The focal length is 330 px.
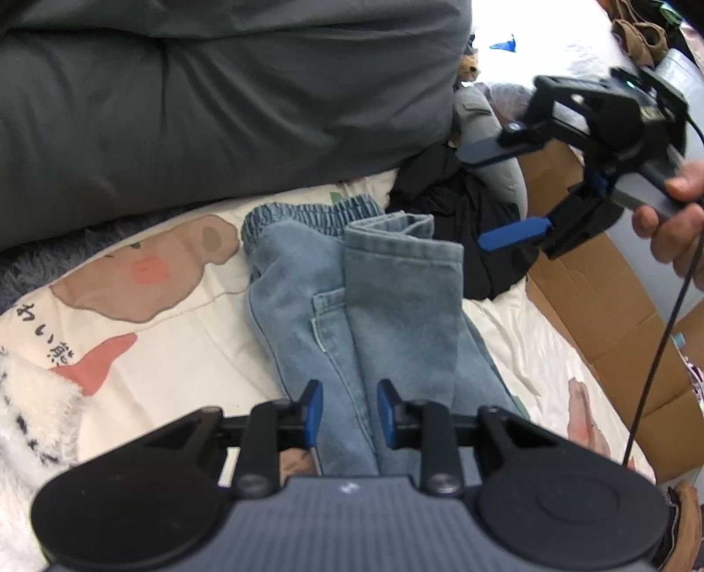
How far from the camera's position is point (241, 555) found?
0.124 ft

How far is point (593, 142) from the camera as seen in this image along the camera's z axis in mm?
112

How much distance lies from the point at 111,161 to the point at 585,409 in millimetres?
736

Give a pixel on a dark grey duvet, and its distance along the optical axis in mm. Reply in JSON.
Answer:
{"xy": [198, 97], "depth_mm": 228}

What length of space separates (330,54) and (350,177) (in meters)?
0.201

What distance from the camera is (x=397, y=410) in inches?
3.87

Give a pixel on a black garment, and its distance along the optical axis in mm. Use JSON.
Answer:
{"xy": [475, 220], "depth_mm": 475}

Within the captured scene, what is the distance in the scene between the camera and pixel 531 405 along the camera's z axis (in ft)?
1.281

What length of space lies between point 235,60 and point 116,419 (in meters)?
0.315

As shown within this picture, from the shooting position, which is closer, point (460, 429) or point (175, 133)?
point (460, 429)

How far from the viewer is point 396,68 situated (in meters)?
0.342

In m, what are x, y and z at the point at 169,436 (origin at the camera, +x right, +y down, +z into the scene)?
(-0.050, 0.037, 0.072)

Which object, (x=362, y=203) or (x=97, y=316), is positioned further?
(x=362, y=203)

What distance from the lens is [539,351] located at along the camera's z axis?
1.595 ft

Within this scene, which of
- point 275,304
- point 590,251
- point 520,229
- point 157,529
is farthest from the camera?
point 590,251

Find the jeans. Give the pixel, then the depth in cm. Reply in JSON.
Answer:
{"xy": [374, 308], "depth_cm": 27.3}

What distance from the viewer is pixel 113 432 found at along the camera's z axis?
166 millimetres

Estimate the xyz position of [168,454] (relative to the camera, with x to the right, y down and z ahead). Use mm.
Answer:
(-43, 35, 60)

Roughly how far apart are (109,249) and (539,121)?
0.351 metres

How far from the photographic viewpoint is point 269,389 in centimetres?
25.8
